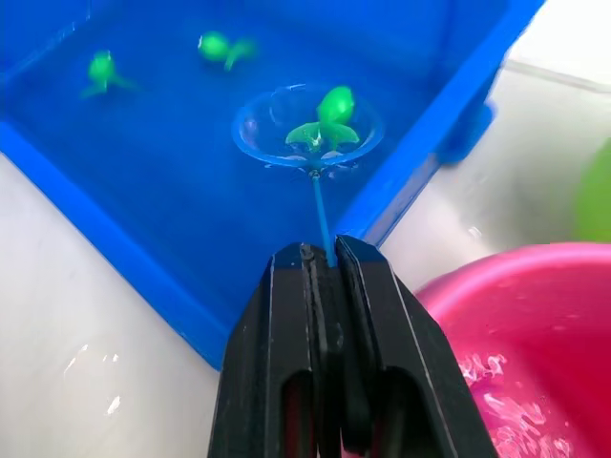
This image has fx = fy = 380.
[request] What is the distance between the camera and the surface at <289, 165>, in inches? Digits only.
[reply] 7.2
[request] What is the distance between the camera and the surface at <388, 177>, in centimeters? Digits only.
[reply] 12.0
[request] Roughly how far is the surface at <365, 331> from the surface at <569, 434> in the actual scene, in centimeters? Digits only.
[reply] 13.9
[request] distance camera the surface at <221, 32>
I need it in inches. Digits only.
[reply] 9.8
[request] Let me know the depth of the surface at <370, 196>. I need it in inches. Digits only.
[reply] 4.6
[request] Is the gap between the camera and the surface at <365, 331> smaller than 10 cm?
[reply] Yes.
